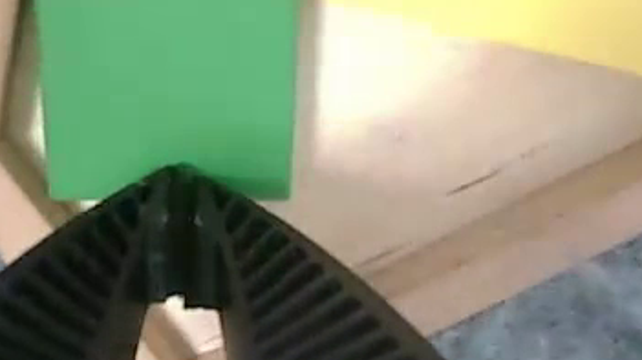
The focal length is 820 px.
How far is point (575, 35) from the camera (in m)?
0.11
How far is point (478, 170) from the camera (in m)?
0.13
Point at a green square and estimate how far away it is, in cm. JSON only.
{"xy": [167, 52], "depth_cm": 11.3}
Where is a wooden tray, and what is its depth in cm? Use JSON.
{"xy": [465, 167], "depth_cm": 12.9}
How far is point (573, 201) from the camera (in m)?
0.13
